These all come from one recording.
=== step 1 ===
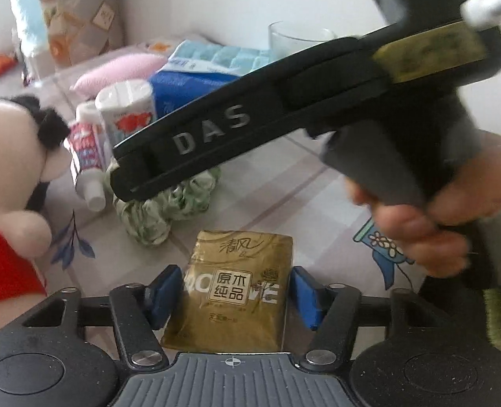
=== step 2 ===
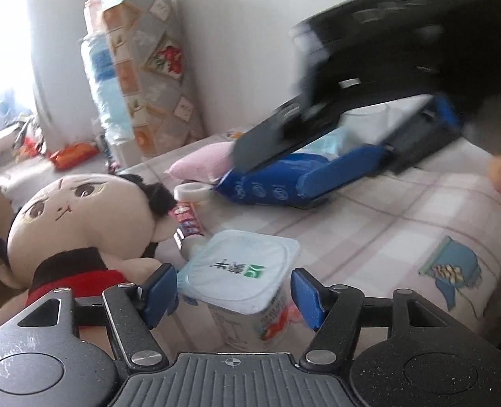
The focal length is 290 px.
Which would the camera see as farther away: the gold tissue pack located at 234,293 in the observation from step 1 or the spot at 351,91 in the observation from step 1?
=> the gold tissue pack located at 234,293 in the observation from step 1
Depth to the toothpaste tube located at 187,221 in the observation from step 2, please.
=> 28.3 cm
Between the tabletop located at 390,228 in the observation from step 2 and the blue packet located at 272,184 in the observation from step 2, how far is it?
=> 12.5 cm
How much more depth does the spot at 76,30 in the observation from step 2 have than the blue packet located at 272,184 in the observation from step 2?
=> 145.1 cm
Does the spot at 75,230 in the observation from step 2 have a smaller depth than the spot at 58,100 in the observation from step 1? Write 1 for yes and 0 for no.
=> 1
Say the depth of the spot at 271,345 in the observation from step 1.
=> 10.7 cm
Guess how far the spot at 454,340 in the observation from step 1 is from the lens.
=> 6.0 cm
